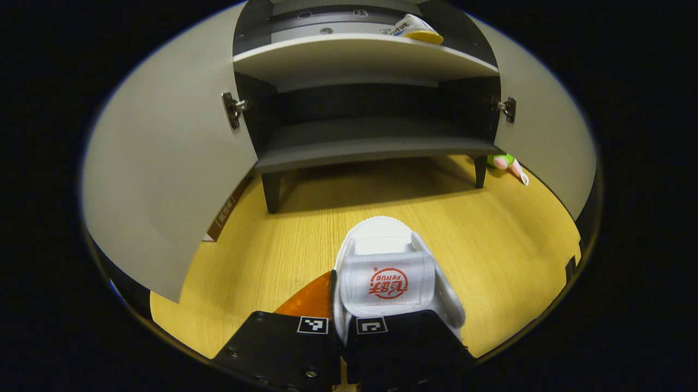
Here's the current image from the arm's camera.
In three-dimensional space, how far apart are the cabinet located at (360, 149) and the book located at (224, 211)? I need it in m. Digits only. 0.310
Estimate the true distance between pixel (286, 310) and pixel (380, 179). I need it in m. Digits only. 0.340
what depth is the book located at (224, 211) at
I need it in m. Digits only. 0.307
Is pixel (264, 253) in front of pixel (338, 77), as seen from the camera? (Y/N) Y
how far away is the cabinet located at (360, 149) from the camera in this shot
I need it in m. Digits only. 0.238
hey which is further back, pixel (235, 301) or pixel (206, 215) pixel (235, 301)
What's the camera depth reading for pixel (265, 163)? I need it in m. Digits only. 0.237
